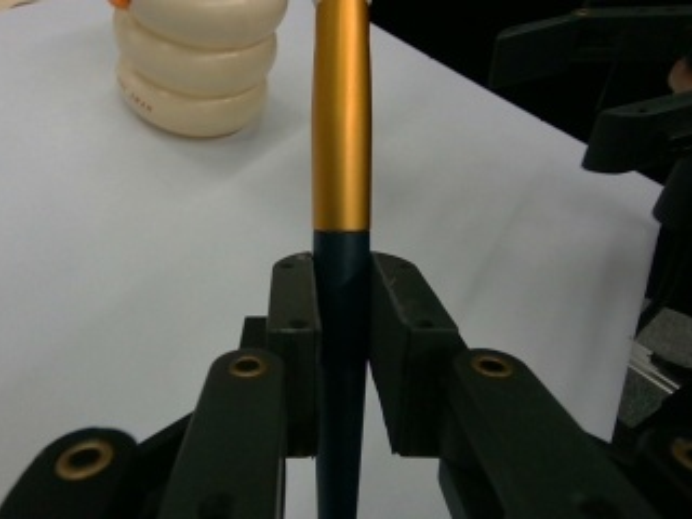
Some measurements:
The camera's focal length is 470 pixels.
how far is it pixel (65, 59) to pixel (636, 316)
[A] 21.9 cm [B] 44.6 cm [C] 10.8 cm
B

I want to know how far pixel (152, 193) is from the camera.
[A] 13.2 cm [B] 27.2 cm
B

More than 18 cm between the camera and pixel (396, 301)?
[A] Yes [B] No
B

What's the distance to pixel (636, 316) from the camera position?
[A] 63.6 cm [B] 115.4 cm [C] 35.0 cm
C

